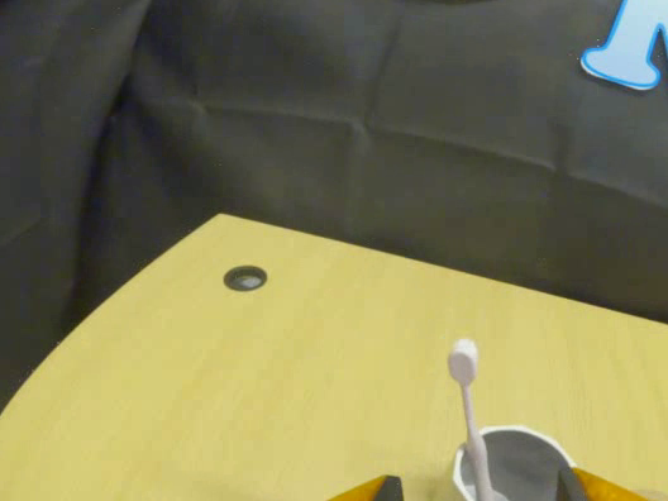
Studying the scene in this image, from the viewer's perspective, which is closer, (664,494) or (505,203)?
(664,494)

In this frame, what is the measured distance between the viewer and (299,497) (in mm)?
264

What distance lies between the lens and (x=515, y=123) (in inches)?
20.38

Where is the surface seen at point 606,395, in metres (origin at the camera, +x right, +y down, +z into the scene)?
(0.300, 0.186, 0.353)

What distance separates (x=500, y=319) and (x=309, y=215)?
0.375 metres

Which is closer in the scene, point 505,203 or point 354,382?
point 354,382

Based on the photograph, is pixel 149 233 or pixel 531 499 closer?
pixel 531 499

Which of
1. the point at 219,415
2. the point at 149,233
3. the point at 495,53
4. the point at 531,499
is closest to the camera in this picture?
the point at 531,499

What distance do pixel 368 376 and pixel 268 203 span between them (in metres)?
0.431

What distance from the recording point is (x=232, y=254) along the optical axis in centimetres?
59.8

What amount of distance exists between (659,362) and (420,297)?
1.171 ft

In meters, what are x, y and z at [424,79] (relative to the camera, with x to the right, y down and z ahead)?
(0.110, -0.287, 0.536)

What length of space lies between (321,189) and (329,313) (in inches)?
10.69

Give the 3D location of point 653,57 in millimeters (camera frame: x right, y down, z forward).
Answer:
(418, -351, 392)

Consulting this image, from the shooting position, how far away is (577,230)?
54.2cm

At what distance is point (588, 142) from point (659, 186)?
0.139 metres

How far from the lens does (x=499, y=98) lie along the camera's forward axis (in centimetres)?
51.0

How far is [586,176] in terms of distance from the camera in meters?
0.508

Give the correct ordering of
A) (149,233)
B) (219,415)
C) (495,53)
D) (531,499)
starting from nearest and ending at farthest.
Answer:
(531,499) → (219,415) → (495,53) → (149,233)

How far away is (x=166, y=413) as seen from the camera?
0.334 meters

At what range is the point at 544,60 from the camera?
0.463 meters

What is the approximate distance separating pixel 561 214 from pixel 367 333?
0.361 metres

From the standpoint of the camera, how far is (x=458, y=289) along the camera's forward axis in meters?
0.550
